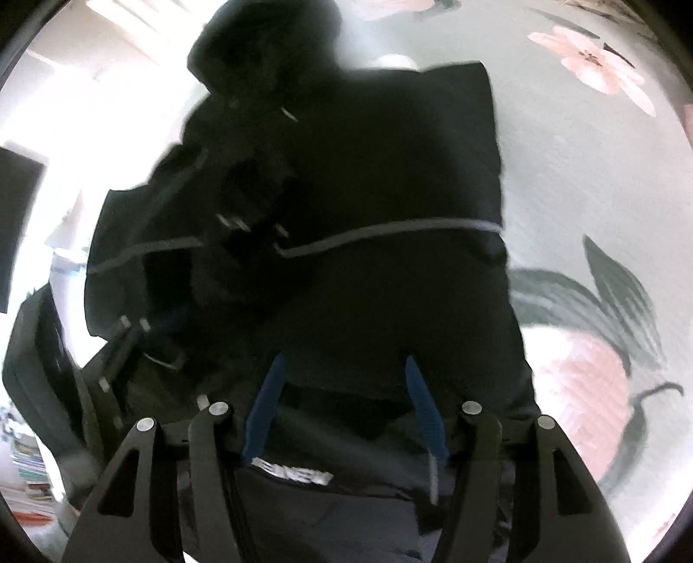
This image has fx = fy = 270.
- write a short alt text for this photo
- a gripper reaches toward a dark fabric item lying on a floral-patterned cloth.
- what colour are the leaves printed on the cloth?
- greyish green
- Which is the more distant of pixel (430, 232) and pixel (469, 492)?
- pixel (430, 232)
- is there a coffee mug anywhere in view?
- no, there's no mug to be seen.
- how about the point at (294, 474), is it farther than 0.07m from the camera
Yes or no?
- yes
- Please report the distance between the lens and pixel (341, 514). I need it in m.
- 0.140m
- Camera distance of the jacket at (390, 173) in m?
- 0.142m
